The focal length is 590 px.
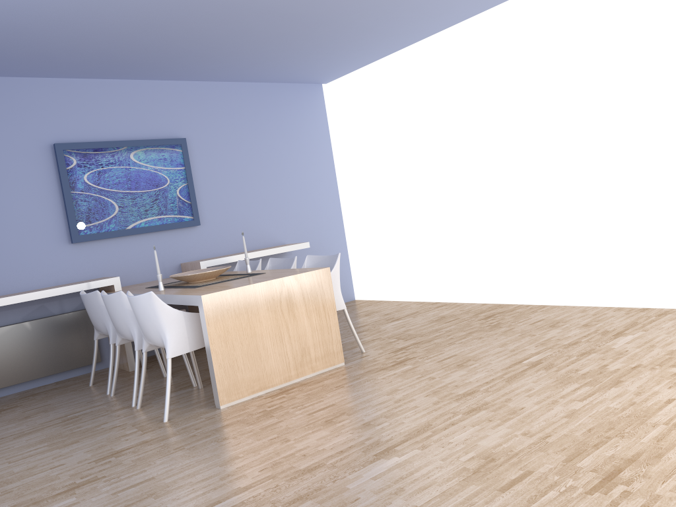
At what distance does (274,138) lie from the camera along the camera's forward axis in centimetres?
672

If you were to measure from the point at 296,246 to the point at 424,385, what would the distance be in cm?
308

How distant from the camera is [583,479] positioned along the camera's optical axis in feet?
6.90

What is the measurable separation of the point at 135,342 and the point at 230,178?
2.71 m

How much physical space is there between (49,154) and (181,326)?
264cm

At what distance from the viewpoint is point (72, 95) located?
17.7 feet

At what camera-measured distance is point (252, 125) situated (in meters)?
6.55

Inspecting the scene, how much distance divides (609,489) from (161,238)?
479 centimetres

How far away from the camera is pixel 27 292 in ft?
15.7

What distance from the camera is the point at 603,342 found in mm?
3788

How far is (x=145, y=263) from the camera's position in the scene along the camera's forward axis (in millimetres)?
5736

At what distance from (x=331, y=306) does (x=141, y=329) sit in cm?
129

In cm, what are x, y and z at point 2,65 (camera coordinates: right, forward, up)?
(-272, 475, 153)

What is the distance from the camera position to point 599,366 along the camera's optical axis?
3.33 meters

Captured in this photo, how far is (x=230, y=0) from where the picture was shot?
4.15 m

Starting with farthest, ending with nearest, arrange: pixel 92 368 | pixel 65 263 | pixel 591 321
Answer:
pixel 65 263, pixel 92 368, pixel 591 321

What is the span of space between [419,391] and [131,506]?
5.37 ft

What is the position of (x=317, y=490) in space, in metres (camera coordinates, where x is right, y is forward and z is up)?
(-0.08, 2.34, -0.95)

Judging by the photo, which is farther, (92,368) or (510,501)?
(92,368)

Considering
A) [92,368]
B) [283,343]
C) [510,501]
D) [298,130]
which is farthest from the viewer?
[298,130]

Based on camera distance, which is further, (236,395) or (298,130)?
(298,130)

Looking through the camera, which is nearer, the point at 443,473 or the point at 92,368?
the point at 443,473

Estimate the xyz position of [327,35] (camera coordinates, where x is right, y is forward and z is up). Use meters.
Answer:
(-0.09, 5.32, 1.98)
